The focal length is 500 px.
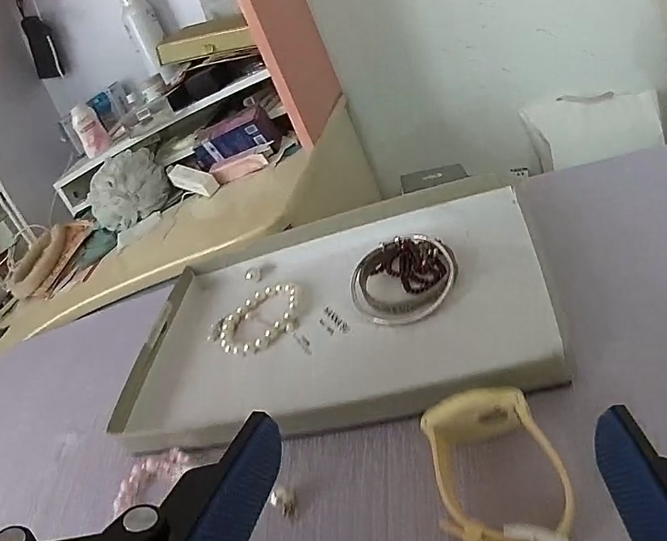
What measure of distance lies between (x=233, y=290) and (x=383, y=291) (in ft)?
0.47

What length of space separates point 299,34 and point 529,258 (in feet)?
1.87

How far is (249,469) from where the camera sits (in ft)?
0.31

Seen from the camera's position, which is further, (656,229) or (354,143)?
(354,143)

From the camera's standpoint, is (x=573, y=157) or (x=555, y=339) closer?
(x=555, y=339)

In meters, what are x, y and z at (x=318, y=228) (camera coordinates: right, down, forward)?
(-0.013, -0.034, 0.407)

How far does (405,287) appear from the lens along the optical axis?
1.086 feet

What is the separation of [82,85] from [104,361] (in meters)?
0.72

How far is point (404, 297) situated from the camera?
1.075 ft

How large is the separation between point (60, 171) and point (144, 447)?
2.763ft

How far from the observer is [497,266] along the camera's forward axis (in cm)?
30.8

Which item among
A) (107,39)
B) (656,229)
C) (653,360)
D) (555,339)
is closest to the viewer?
(653,360)

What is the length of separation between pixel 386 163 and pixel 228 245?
1.577 ft

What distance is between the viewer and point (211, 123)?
75.0 centimetres

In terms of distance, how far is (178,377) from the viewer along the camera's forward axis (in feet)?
1.19

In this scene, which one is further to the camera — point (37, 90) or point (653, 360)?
point (37, 90)

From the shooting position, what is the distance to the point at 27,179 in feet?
2.78

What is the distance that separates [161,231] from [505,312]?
52.9 centimetres

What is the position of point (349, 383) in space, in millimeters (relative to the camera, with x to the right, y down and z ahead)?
(8, 66, 287)

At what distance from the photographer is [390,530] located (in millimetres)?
204

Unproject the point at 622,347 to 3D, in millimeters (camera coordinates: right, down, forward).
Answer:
(146, 40, 221)

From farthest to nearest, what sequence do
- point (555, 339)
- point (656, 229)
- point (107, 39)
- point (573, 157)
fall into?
point (107, 39) → point (573, 157) → point (656, 229) → point (555, 339)

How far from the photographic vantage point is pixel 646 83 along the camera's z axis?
0.72m
